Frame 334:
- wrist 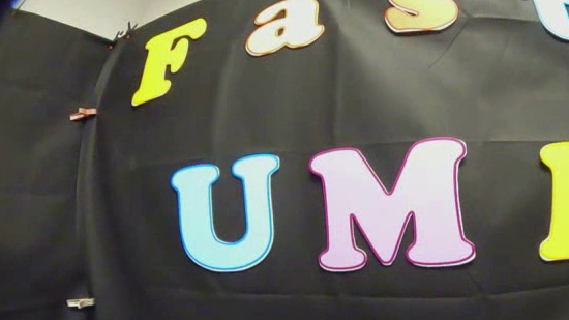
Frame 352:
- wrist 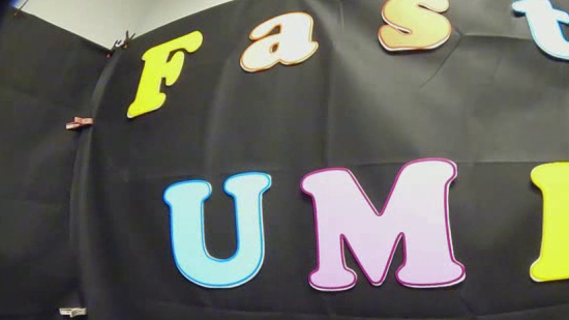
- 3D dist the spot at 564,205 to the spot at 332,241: 21.2 inches
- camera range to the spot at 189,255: 34.3 inches
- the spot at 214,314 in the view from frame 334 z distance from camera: 32.9 inches
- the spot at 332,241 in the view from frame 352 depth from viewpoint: 28.7 inches
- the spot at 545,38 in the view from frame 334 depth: 25.3 inches
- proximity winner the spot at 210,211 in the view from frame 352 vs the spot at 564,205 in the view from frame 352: the spot at 564,205 in the view from frame 352
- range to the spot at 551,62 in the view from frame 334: 24.5 inches
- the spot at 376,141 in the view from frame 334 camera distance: 29.4 inches
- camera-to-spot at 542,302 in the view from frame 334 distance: 19.9 inches
